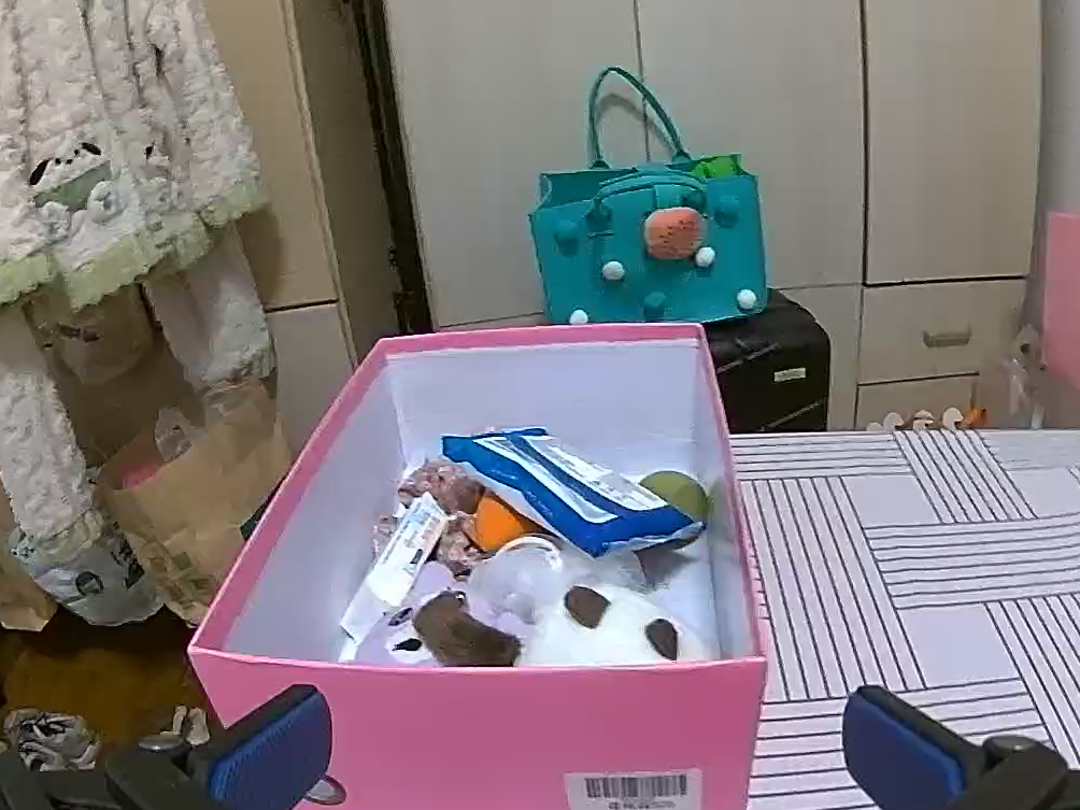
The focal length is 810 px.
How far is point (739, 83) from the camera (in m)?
1.02
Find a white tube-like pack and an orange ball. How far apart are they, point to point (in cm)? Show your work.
White tube-like pack: at (398, 564), depth ≈ 40.0 cm
Orange ball: at (500, 521), depth ≈ 42.1 cm
Difference in the image plane ≈ 5.5 cm
Depth difference = 42.1 − 40.0 = 2.1 cm
Total distance = √(difference in the image plane² + depth difference²) = √(5.5² + 2.1²) = 5.9 cm
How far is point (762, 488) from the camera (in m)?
0.51
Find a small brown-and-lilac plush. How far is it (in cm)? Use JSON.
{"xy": [452, 639], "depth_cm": 33.6}
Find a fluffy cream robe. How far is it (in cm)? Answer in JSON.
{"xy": [65, 166], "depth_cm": 71.8}
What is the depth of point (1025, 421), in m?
1.21
